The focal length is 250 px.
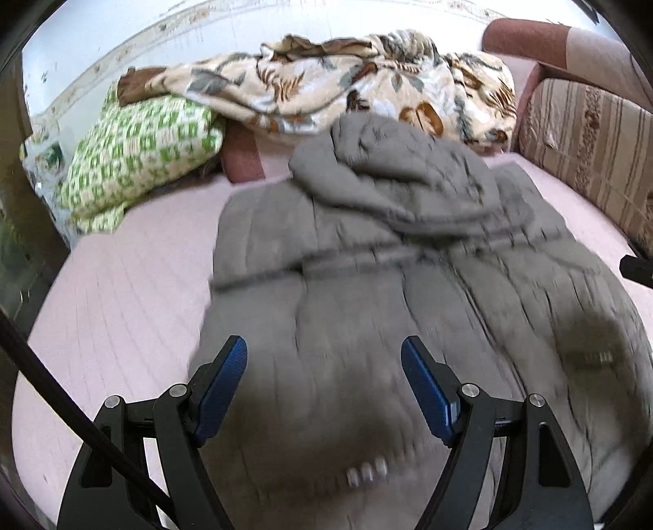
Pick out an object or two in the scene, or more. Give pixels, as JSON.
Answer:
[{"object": "black cable", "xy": [61, 404]}]

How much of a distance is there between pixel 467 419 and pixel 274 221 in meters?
0.24

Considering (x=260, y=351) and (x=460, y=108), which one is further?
(x=460, y=108)

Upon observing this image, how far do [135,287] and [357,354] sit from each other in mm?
343

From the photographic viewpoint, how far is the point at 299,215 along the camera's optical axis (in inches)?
9.97

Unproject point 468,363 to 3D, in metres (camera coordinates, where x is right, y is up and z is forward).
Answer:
(0.108, -0.068, 0.159)

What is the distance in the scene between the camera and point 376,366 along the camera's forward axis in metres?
0.17

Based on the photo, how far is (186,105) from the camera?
0.37 m

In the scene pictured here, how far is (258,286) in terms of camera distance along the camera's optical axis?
0.780ft

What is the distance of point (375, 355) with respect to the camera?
0.579ft

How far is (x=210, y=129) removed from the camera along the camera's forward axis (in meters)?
0.43

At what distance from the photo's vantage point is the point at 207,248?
0.36 metres

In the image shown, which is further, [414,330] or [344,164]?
[344,164]

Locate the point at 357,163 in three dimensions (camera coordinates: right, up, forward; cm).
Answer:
(3.6, 12.4, 26.4)

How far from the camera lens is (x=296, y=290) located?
0.23 meters

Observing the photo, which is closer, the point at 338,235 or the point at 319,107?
the point at 338,235

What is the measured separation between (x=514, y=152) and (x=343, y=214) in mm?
772

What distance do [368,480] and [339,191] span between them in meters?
0.25
